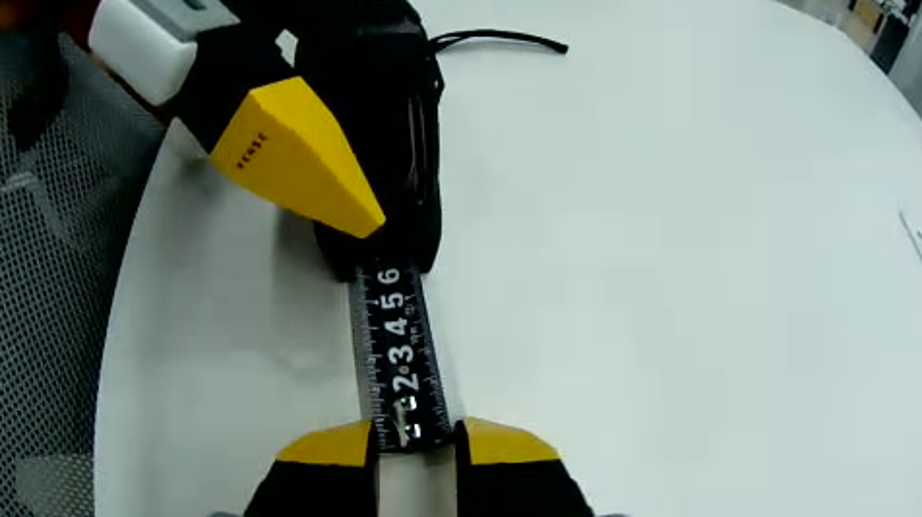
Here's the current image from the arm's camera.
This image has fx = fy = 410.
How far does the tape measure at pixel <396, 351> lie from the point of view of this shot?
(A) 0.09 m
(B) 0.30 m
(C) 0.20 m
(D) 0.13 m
(D) 0.13 m
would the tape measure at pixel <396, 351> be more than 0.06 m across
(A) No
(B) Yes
(A) No
